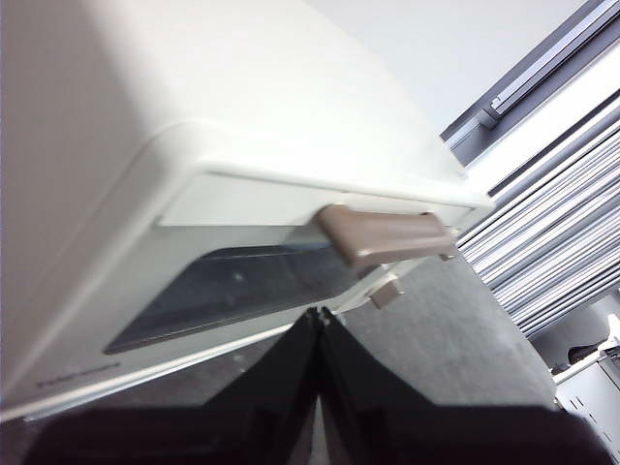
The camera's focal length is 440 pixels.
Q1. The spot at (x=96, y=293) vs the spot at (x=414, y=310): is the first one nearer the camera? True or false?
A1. True.

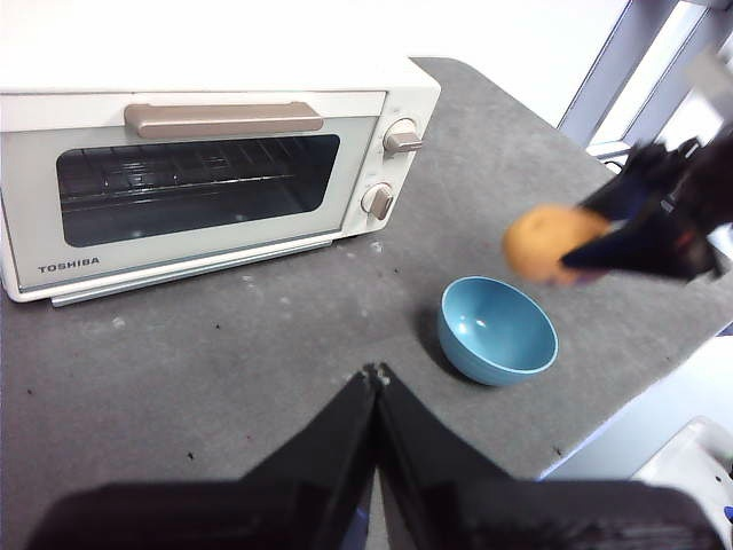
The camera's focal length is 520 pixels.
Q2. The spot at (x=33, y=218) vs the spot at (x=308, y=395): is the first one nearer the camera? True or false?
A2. True.

